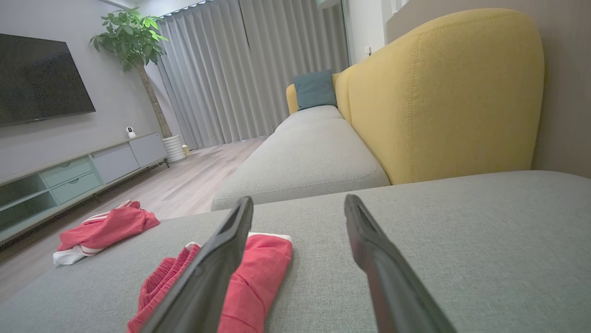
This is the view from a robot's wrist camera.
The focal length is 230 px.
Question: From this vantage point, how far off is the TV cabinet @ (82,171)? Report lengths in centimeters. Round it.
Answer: Estimated at 199 cm.

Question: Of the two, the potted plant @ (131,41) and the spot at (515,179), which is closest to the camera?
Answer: The closer one is the spot at (515,179).

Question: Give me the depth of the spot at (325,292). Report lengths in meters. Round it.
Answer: It's 0.24 m away.

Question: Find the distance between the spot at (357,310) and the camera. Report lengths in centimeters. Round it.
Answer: That's 22 cm.

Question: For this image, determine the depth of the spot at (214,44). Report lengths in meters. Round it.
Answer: That's 3.44 m.

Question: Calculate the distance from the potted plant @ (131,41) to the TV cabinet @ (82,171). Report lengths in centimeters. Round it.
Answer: It comes to 190 cm.

